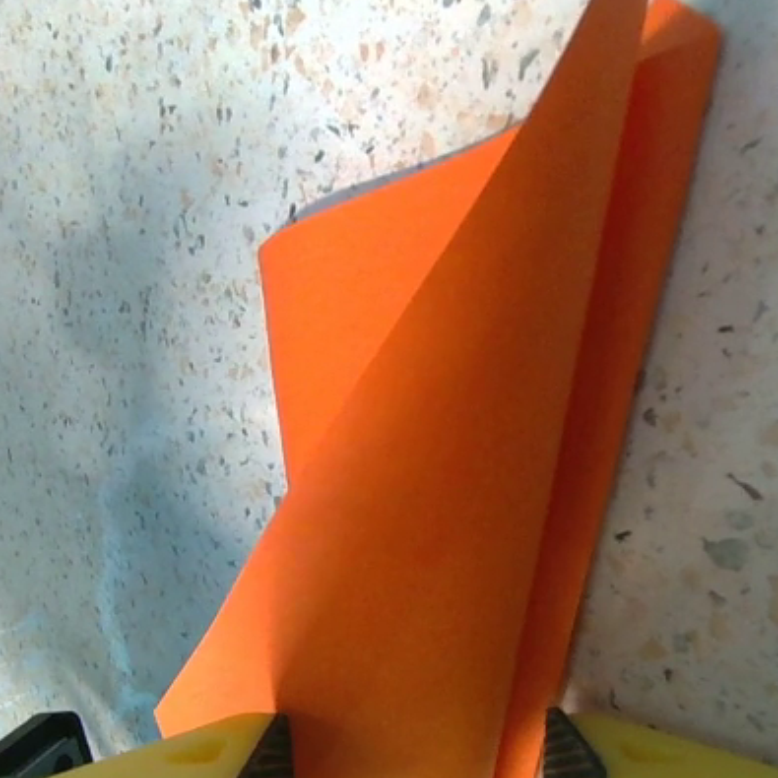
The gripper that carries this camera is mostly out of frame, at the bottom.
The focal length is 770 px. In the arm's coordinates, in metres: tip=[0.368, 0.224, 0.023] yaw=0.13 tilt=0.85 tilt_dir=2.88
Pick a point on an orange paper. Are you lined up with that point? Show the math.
Orange paper: at (459, 314)
Going straight down, the gripper lands at: (423, 749)
Offset right in the picture ≈ 0.007 m
Offset up in the picture ≈ 0.052 m
Picture right, in the arm's axes = (cos(yaw), sin(yaw)) = (cos(0.13), sin(0.13)) = (0.992, 0.130)
Picture up, in the arm's axes = (-sin(yaw), cos(yaw)) = (-0.130, 0.992)
Move = offset right * picture right + offset up * picture up = 0.007 * (0.992, 0.130) + 0.052 * (-0.130, 0.992) = (0.000, 0.052) m
Target = tip + move = (0.368, 0.224) + (0.000, 0.052) = (0.368, 0.276) m
Length of the move = sqrt(0.000^2 + 0.052^2) = 0.052 m
Lined up (within 0.02 m)? 0.052 >= 0.02, so no
